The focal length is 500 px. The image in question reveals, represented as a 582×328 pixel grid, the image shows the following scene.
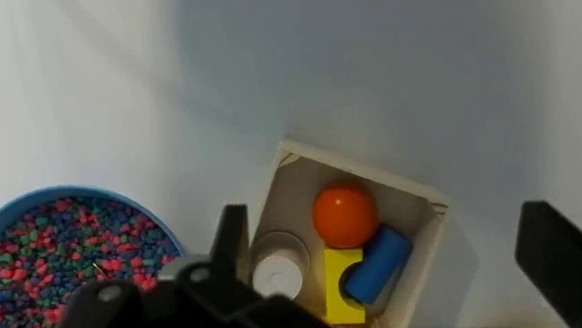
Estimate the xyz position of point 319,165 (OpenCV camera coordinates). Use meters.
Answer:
(0.023, 0.001, 0.408)

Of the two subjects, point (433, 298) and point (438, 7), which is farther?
point (433, 298)

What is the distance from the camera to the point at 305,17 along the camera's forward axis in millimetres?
397

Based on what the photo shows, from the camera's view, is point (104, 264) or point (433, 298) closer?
point (104, 264)

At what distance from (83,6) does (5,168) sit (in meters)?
0.148

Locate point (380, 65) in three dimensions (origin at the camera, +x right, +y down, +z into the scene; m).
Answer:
(0.071, -0.079, 0.401)

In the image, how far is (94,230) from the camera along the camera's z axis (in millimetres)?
381

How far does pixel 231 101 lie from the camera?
1.336 ft

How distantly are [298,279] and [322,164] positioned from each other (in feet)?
0.306

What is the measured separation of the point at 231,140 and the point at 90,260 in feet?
0.468

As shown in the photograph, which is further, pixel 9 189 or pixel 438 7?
pixel 9 189

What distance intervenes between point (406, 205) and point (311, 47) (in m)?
0.149

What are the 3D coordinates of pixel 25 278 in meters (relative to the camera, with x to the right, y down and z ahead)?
(-0.201, 0.086, 0.383)

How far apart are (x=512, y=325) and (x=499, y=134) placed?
0.164m

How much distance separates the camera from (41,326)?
397 mm

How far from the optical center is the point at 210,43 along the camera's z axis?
1.316ft

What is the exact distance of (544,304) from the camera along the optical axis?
0.427 m

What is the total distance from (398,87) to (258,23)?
0.123 metres

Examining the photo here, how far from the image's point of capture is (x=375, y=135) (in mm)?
409

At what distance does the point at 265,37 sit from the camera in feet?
1.311

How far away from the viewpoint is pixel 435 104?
0.405 meters
